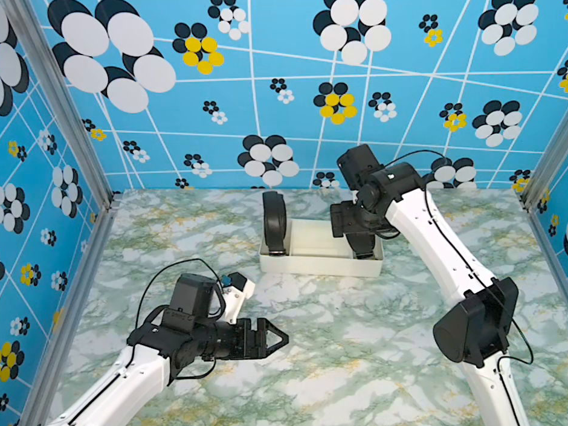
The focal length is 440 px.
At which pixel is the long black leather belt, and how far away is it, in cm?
(275, 211), 97.0 cm
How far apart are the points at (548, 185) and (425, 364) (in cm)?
63.0
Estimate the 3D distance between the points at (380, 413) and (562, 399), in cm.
36.1
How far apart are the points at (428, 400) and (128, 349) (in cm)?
59.9
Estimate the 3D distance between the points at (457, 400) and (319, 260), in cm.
40.6
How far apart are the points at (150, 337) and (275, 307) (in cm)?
43.4
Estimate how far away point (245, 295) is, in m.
0.777
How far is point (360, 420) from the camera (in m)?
0.854
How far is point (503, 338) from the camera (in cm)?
64.3
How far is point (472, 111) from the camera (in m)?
1.065
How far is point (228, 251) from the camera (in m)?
1.115
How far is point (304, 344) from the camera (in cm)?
95.6
